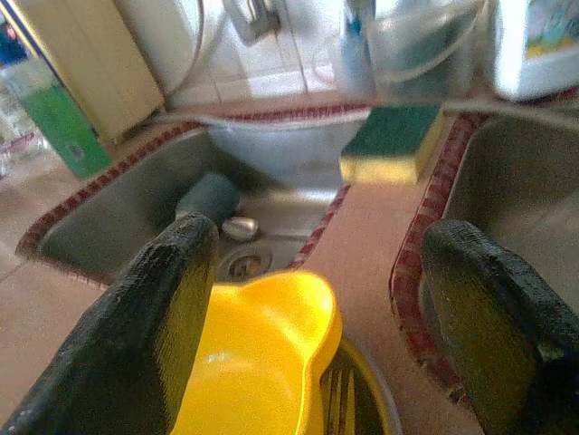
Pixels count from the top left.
Prompt: Which sits closer to the camera, point <316, 368> or point <173, 419>, in this frame?
Response: point <173, 419>

Prompt: What is the distance between point <262, 247> and point <185, 15>, measured point to point, in centimeters?
Response: 39.7cm

Prompt: How far from the camera would you say point <446, 386> is, in centimeters?
Response: 16.2cm

Prompt: Give the depth of point <358, 242> relative to the camera. Measure in centimeters.
Response: 25.9cm

Prompt: Depth of point <262, 247> from the viewer, in centimeters?
Response: 55.3cm

Prompt: How far off is point <185, 15> from whoever took this picture, in centimeters?
Response: 59.1cm

Prompt: I want to know how far point <446, 386> is from point <358, 242>. Measure in centimeters.
Response: 11.4cm

